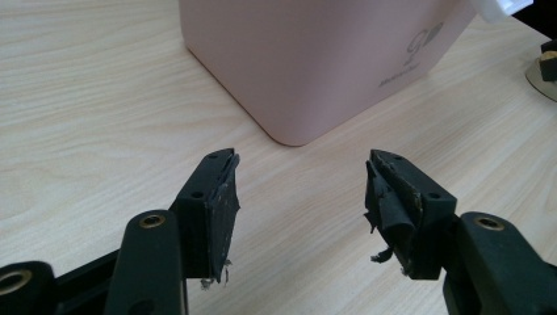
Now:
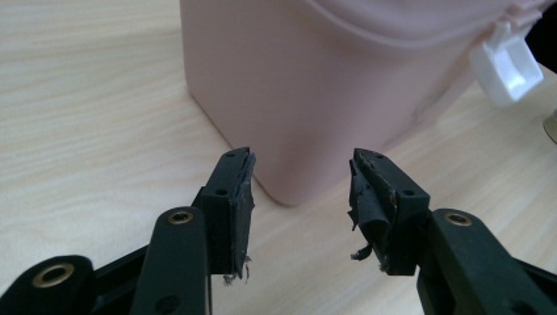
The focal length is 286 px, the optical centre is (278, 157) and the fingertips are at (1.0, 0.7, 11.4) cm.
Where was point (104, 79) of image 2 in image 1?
[100, 35]
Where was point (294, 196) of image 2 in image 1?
[296, 138]
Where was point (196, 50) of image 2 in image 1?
out of view
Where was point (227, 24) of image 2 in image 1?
out of view
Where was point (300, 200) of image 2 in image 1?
[301, 142]
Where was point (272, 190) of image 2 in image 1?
[273, 133]
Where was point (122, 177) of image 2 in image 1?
[125, 122]
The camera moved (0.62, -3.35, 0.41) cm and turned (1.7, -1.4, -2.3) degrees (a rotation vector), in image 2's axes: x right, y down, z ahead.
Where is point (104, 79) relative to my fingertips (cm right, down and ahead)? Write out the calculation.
In image 1: (100, 35)
Lens distortion: small
Without the rotation = (100, 35) rotated by (-1.7, 1.4, 2.3) degrees = (116, 40)
Parallax in y = 40 - 79 = -39 px
Pixels from centre = 40 - 157 = -117 px
Depth = (focal length · move down - pixels from centre · move ahead) / parallax = (286 · (-3.35) - (-117) · 0.41) / (-39) = (-958.1 - (-47.97)) / (-39) = -910.13 / (-39) = 23.3 cm
Right of the camera = (x - centre x) · depth / focal length = (104 - 278) · 23.3 / 286 = -14.2 cm
Down from the camera = (y - centre y) · depth / focal length = (79 - 157) · 23.3 / 286 = -6.4 cm
Offset = (right, down, depth) - fingertips = (-14.2, -6.4, 23.3) - (1.0, 0.7, 11.4) = (-15.2, -7.1, 11.9) cm
Would the fingertips close on that exact spot? no
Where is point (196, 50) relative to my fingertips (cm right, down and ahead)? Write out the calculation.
In image 1: out of view, so can't triangulate
Estimated depth ≈ 18.9 cm
Right of the camera = (x - centre x) · depth / focal length = (196 - 278) · 18.9 / 286 = -5.4 cm
Down from the camera = (y - centre y) · depth / focal length = (50 - 157) · 18.9 / 286 = -7.1 cm
Offset = (right, down, depth) - fingertips = (-5.4, -7.1, 18.9) - (1.0, 0.7, 11.4) = (-6.4, -7.8, 7.5) cm
Would the fingertips close on that exact spot? no
